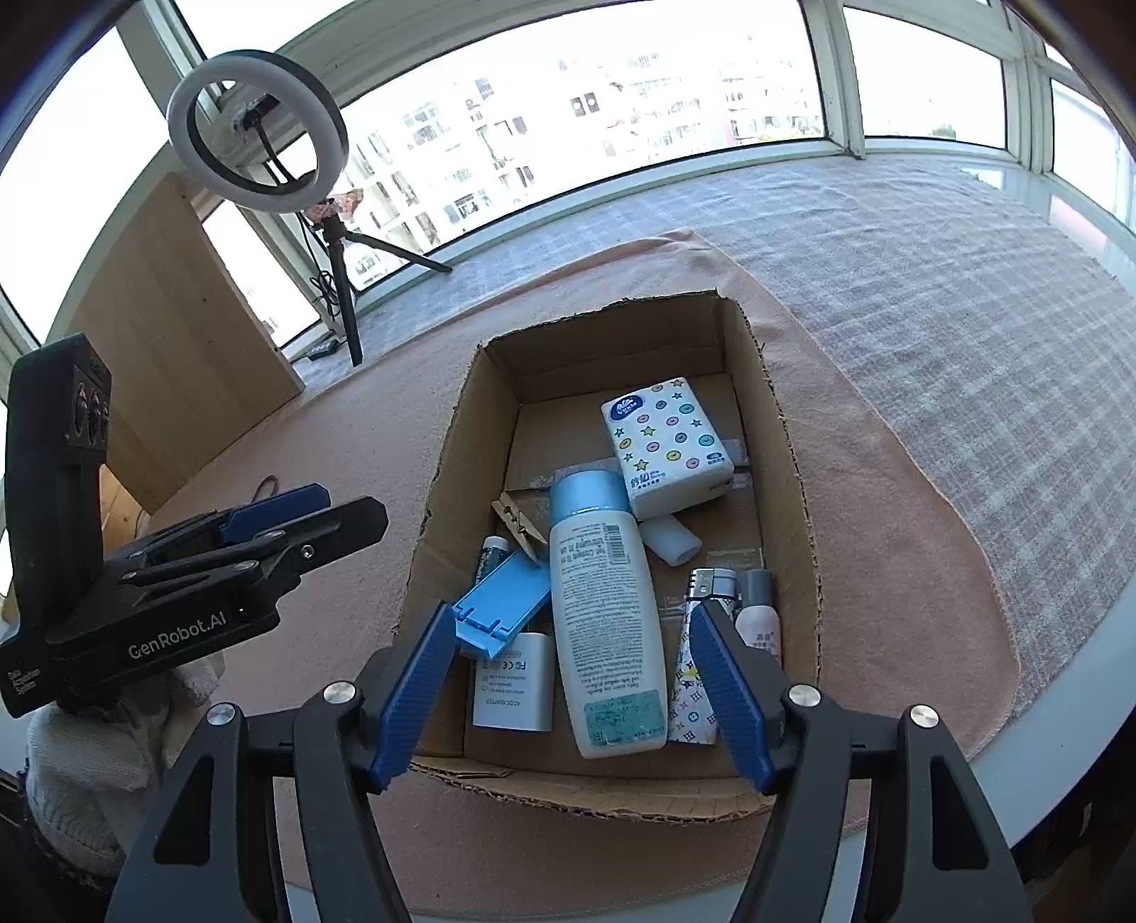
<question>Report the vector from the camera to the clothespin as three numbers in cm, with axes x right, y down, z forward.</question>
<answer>(-2.9, 1.8, 24.4)</answer>
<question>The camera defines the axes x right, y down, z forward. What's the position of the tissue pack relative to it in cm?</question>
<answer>(4.8, -2.6, 22.0)</answer>
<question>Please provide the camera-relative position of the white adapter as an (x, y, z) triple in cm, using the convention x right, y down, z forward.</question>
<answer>(-2.5, 8.6, 18.5)</answer>
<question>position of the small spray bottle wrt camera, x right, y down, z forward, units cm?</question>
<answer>(8.0, 5.6, 16.6)</answer>
